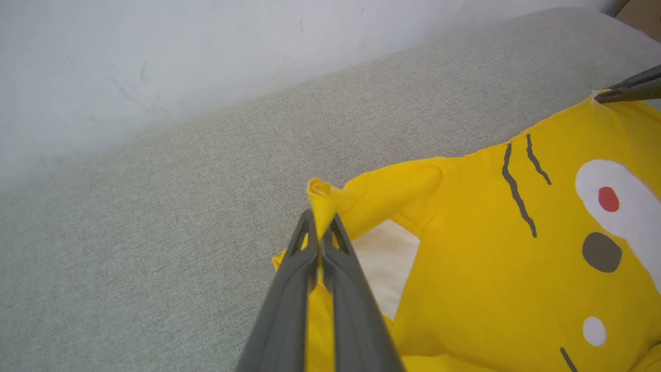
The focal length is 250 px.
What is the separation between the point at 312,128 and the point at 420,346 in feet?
0.672

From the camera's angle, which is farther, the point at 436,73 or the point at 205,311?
the point at 436,73

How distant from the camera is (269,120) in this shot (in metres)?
0.279

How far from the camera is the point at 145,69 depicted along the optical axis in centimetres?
33.5

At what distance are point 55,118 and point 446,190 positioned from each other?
0.485 metres

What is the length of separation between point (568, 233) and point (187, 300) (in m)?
0.289

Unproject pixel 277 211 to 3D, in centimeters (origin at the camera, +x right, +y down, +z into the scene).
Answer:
(-4.3, 2.7, 21.1)

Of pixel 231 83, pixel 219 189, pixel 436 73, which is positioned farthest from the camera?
pixel 231 83

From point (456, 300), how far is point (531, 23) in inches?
18.80

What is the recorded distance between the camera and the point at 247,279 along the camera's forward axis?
0.597 feet

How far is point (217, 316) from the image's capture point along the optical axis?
169 mm

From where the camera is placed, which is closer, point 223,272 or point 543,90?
point 223,272

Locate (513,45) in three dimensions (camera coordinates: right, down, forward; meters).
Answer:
(0.263, -0.191, 0.354)

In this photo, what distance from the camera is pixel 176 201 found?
0.222 metres

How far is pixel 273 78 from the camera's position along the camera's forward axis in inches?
16.91

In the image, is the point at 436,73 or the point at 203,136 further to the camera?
the point at 436,73

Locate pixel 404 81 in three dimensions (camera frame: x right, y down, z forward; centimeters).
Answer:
(9.1, -12.0, 31.0)

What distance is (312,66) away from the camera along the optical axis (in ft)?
1.442

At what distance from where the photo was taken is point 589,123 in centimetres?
25.2

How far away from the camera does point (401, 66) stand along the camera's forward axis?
13.11 inches

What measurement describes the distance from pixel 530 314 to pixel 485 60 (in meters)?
0.305

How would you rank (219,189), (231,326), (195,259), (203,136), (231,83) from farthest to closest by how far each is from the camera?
1. (231,83)
2. (203,136)
3. (219,189)
4. (195,259)
5. (231,326)

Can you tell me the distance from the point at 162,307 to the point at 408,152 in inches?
9.16
